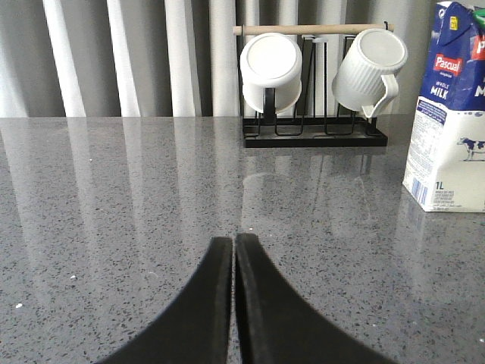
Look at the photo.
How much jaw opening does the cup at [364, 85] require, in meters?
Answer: 0.082 meters.
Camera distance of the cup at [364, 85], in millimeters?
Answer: 524 millimeters.
